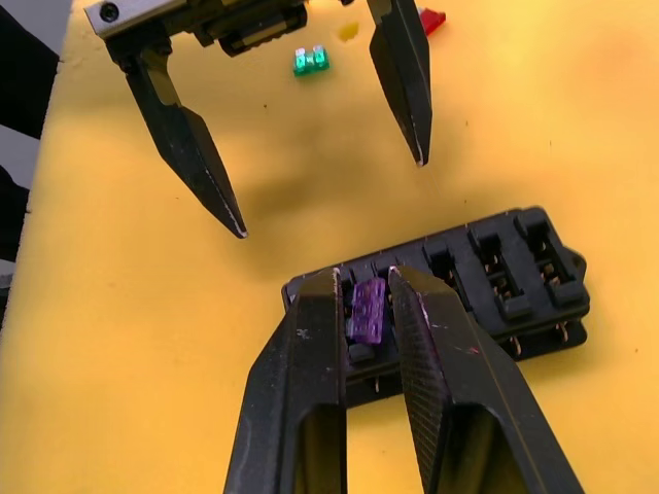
camera depth of the purple fuse located at (367, 309) (cm): 12.0
depth at the surface at (581, 396) (cm): 12.2
the surface at (644, 446) z-depth (cm): 11.4
farther item, the surface at (49, 161) vs the surface at (562, 413): surface at (49, 161)
